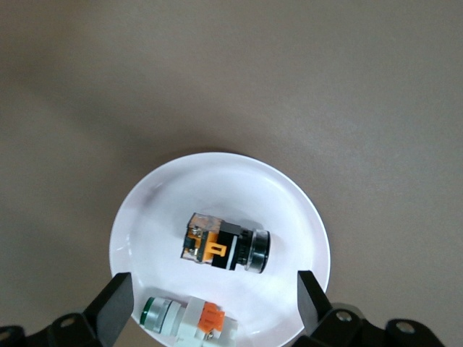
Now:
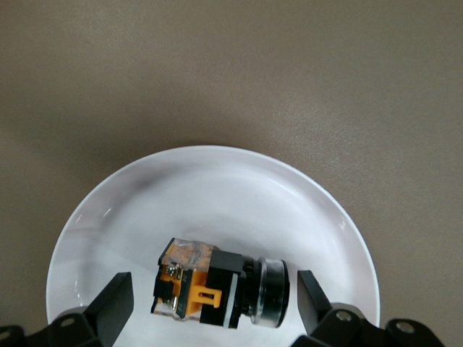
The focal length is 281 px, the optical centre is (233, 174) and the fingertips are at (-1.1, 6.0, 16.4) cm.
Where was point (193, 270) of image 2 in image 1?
[209, 232]
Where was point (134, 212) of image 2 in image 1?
[168, 194]
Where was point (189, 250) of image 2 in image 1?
[206, 220]
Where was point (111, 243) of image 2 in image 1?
[152, 214]
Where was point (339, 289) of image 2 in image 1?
[304, 253]
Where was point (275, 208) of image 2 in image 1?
[264, 196]
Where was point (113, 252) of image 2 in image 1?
[153, 220]
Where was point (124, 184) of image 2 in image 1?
[163, 175]
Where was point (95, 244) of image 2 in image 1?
[141, 215]
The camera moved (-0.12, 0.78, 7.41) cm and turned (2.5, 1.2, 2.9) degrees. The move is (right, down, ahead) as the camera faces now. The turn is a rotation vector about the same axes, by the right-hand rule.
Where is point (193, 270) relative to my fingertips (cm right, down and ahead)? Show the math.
In image 1: (209, 232)
Lens distortion: small
Without the rotation = (209, 232) rotated by (-2.5, -1.2, -2.9) degrees = (206, 246)
Parallax in y = 246 - 270 = -24 px
Pixels from centre = 246 - 174 = 72 px
Depth = (focal length * move down - pixels from centre * move ahead) / parallax = (281 * 0.78 - 72 * 7.41) / (-24) = (219.18 - 533.52) / (-24) = -314.34 / (-24) = 13.1 cm
Right of the camera = (x - centre x) * depth / focal length = (193 - 233) * 13.1 / 281 = -1.9 cm
Down from the camera = (y - centre y) * depth / focal length = (270 - 174) * 13.1 / 281 = 4.5 cm
From the fingertips = (right, down, depth) - fingertips = (-1.9, 4.5, 13.1) - (-1.1, 6.0, 16.4) = (-0.8, -1.5, -3.3) cm
Between the fingers? no
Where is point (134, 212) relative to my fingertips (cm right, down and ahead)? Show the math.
In image 1: (168, 194)
Lens distortion: small
Without the rotation = (168, 194) rotated by (-2.5, -1.2, -2.9) degrees = (163, 210)
Parallax in x = 163 - 134 = 29 px
Pixels from centre = 163 - 233 = -70 px
Depth = (focal length * move right - pixels from centre * move ahead) / parallax = (281 * (-0.12) - (-70) * 7.41) / 29 = (-33.72 - (-518.7)) / 29 = 484.98 / 29 = 16.7 cm
Right of the camera = (x - centre x) * depth / focal length = (134 - 233) * 16.7 / 281 = -5.9 cm
Down from the camera = (y - centre y) * depth / focal length = (212 - 174) * 16.7 / 281 = 2.3 cm
From the fingertips = (right, down, depth) - fingertips = (-5.9, 2.3, 16.7) - (-1.1, 6.0, 16.4) = (-4.8, -3.7, 0.3) cm
Between the fingers? no
